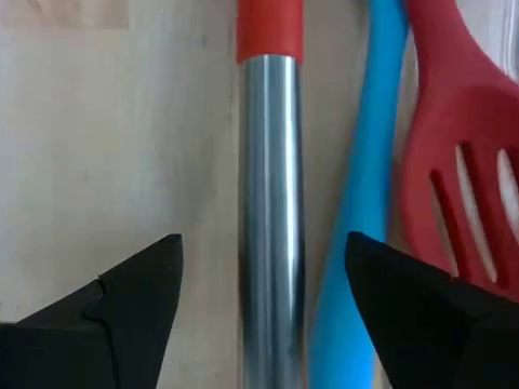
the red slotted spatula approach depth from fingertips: 0.3in.
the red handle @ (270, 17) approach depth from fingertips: 0.5in.
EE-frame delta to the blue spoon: Right 0.8in, down 1.0in and back 0.5in.
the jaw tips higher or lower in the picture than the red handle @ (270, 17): Lower.
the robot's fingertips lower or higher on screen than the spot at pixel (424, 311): Higher.
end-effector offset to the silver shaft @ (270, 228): Left 0.1in, up 0.6in and back 0.5in.
